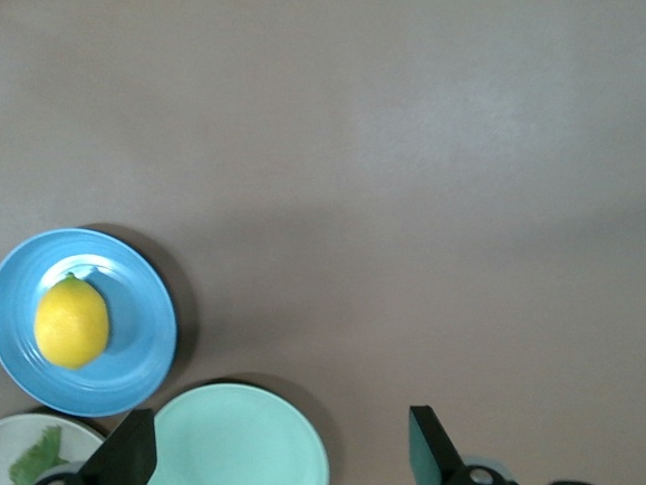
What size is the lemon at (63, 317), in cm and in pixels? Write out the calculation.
Actual span: about 7.4 cm
Edge pixels: (42, 296), (99, 353)
Apparent span = sqrt((99 - 42)^2 + (353 - 296)^2) = 81 px
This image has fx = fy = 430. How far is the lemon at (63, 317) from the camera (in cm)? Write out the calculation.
Distance = focal length * actual span / apparent span = 430 * 7.4 / 81 = 39.3 cm
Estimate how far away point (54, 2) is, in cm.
40.2
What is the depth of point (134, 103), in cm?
41.4
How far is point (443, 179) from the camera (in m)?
0.410
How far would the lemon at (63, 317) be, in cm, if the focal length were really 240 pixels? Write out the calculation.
Distance = focal length * actual span / apparent span = 240 * 7.4 / 81 = 21.9 cm
